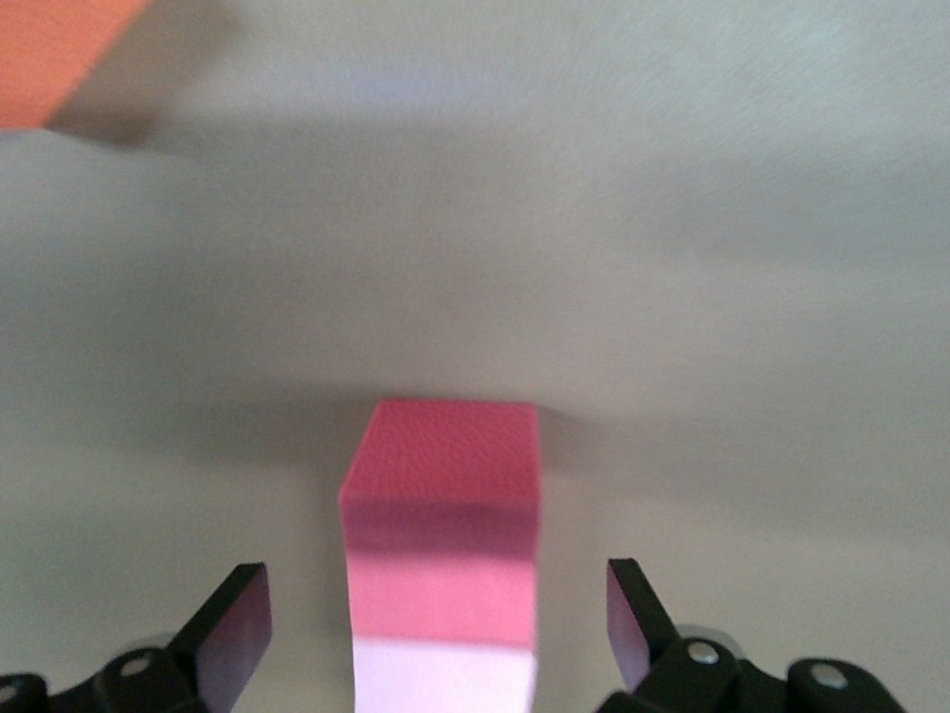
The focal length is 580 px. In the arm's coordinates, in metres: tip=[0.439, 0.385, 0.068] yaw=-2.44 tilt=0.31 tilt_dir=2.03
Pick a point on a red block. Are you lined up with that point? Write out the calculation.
Red block: at (441, 477)
Going straight down, the gripper lands at: (440, 568)
Error right in the image ≈ 0.000 m
Error up in the image ≈ 0.023 m
Image right, in the arm's axes = (cos(yaw), sin(yaw)) = (cos(-2.44), sin(-2.44)) = (-0.764, -0.645)
Image up, in the arm's axes = (-sin(yaw), cos(yaw)) = (0.645, -0.764)
Move = error right * image right + error up * image up = 0.000 * (-0.764, -0.645) + 0.023 * (0.645, -0.764) = (0.015, -0.018) m
New position = tip + move = (0.439, 0.385) + (0.015, -0.018) = (0.454, 0.367) m
Distance to move = sqrt(0.015^2 + (-0.018)^2) = 0.023 m
Lined up (within 0.02 m)? 0.023 >= 0.02, so no
